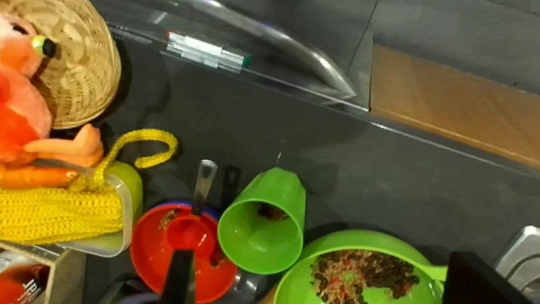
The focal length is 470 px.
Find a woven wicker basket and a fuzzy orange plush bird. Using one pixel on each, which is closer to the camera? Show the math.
Woven wicker basket: at (74, 80), depth ~ 54.7 cm
Fuzzy orange plush bird: at (1, 139), depth ~ 46.4 cm
Depths: 46.4 < 54.7
Closer: fuzzy orange plush bird
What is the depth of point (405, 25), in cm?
120.1
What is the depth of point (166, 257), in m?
0.635
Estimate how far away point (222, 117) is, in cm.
53.7
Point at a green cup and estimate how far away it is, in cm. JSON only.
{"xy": [259, 239], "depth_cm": 52.4}
